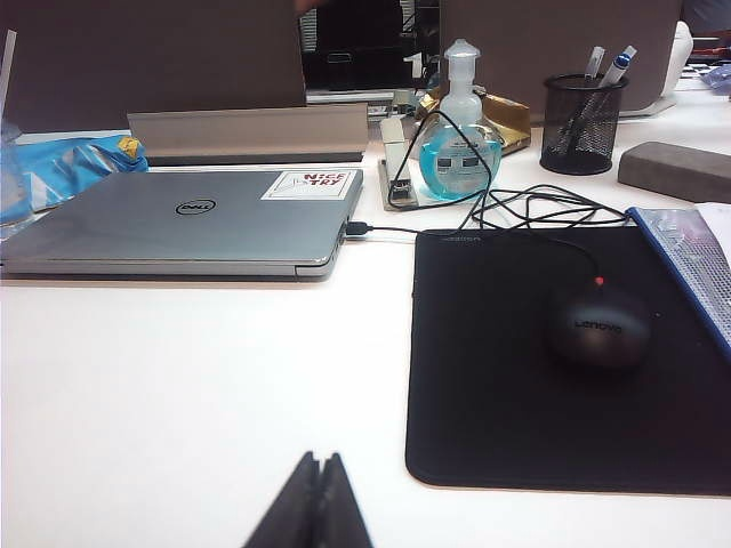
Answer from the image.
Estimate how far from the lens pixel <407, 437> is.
Approx. 283 millimetres.

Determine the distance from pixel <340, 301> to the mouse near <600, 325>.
Approx. 186 millimetres.

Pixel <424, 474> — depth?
Approx. 262 millimetres.

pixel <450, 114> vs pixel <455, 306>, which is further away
Pixel <450, 114>.

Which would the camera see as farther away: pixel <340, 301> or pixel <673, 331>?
Pixel <340, 301>.

